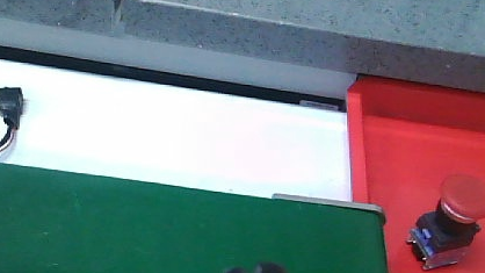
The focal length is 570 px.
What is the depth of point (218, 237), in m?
0.360
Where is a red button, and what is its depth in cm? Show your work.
Pixel: (468, 200)
Edges: (468, 175), (468, 222)
Span in the image = 222 - 175 = 47 px
Physical span ≈ 3.5 cm
Distance from the camera = focal length * physical span / span in the image = 570 * 3.5 / 47 = 42.4 cm
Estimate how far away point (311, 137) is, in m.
0.531
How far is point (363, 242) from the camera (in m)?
0.372
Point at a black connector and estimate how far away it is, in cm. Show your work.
Pixel: (9, 99)
Edges: (9, 87), (9, 126)
Span in the image = 126 - 87 = 39 px
Physical span ≈ 3.5 cm
Distance from the camera = focal length * physical span / span in the image = 570 * 3.5 / 39 = 51.2 cm
